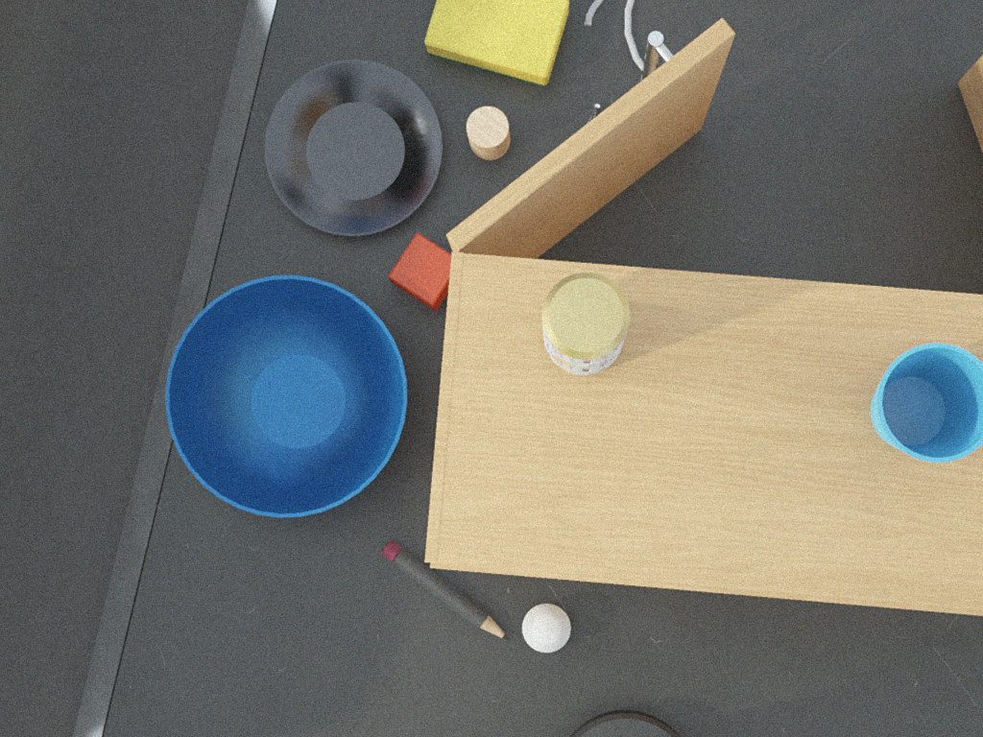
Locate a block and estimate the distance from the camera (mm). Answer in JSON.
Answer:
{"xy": [423, 272], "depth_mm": 1569}

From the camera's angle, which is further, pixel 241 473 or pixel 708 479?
pixel 241 473

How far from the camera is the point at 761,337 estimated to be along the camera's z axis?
50.17 inches

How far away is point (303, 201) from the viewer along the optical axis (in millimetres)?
1608

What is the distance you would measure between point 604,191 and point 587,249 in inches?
3.51

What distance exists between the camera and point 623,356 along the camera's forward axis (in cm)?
127.7

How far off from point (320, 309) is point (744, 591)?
0.487 metres

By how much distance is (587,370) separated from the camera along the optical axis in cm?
123.5

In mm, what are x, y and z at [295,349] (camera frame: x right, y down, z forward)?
(-166, -16, 1607)

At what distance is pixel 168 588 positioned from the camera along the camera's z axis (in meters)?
1.601

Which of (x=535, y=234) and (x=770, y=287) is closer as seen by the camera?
(x=770, y=287)

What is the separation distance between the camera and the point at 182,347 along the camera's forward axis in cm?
154.3

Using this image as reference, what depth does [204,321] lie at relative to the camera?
1552 mm

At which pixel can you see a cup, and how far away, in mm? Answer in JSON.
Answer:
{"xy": [931, 403], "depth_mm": 1263}

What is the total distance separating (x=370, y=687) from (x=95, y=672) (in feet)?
3.013

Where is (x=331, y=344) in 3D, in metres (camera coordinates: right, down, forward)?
(-0.134, -0.021, 1.602)

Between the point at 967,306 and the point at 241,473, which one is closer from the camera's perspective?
the point at 967,306

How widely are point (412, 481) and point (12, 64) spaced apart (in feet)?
1.616

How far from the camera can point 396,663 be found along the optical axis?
1.589 meters
